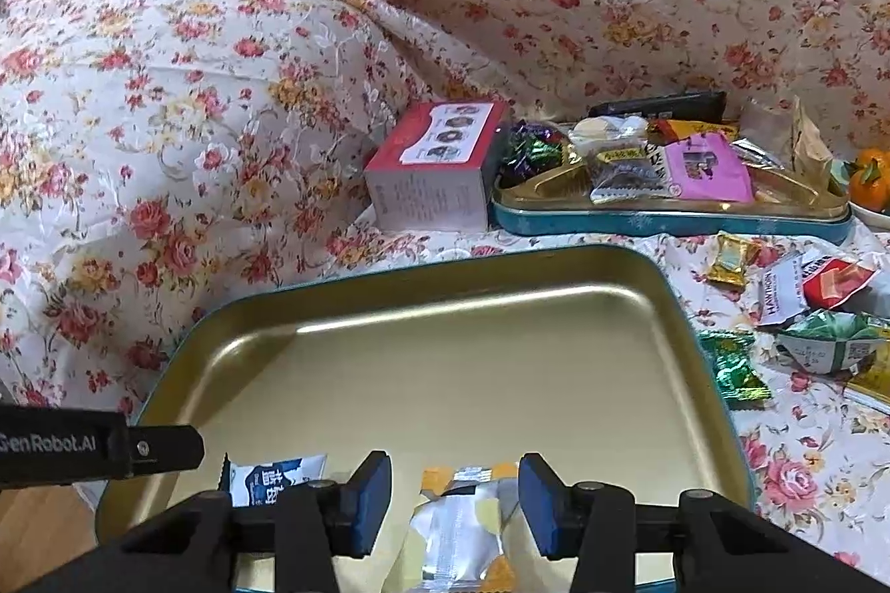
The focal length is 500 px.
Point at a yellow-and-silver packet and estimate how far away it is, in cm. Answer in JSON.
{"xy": [458, 537], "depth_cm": 18.8}
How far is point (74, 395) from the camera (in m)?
0.231
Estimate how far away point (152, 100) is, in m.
0.274
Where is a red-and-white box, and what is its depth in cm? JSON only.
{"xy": [432, 171], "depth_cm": 37.1}
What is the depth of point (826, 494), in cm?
17.8
